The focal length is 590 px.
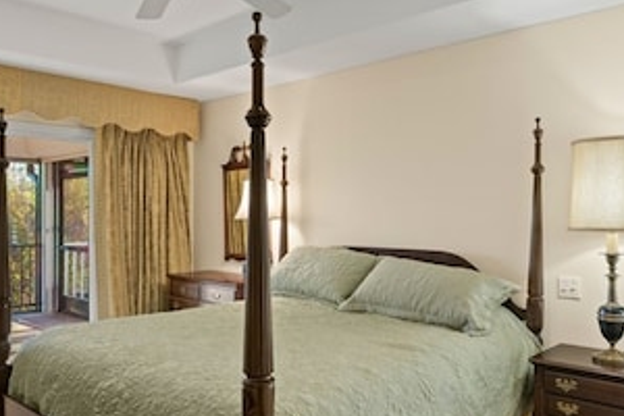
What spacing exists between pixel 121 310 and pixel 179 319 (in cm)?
212

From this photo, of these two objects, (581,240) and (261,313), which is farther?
(581,240)

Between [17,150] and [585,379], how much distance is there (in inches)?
173

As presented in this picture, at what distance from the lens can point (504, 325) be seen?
3047 millimetres

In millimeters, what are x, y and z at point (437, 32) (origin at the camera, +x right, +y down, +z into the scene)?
(736, -1027, 3509)

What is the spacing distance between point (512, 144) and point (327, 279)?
138 centimetres

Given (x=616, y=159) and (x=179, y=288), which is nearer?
(x=616, y=159)

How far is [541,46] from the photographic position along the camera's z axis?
11.0 feet

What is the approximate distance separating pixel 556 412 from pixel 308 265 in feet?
5.74

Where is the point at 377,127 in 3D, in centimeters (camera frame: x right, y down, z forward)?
(45, -55, 414)

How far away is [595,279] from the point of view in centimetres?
314

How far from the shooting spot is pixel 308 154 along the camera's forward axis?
462 centimetres

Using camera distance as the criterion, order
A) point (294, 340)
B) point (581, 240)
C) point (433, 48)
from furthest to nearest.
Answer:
point (433, 48) > point (581, 240) > point (294, 340)

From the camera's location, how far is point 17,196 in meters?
4.86

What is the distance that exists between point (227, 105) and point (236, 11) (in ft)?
4.51

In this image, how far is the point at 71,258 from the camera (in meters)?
5.08

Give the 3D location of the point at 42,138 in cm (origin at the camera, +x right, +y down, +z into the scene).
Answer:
(-219, -56, 477)

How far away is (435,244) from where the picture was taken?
3788 mm

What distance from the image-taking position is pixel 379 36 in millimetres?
3583

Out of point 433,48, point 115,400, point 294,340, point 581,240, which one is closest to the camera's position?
point 115,400

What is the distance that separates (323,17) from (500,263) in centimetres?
183

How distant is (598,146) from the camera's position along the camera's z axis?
2.82 metres

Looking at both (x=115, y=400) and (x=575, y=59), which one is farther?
(x=575, y=59)
